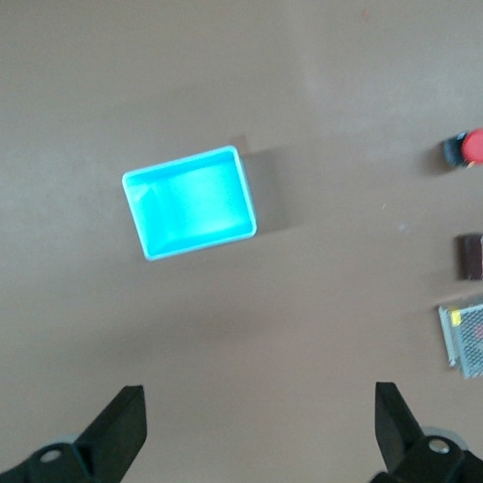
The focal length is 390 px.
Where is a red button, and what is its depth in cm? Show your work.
Location: (479, 148)
Edges: (479, 129), (479, 163)
Apparent size = 163 − 129 = 34 px
Actual size ≈ 3.8 cm
Depth = focal length × actual size / apparent size = 390 × 3.8 / 34 = 43.6 cm
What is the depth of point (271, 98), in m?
0.51
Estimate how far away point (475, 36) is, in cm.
49.1
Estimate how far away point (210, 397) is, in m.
0.59
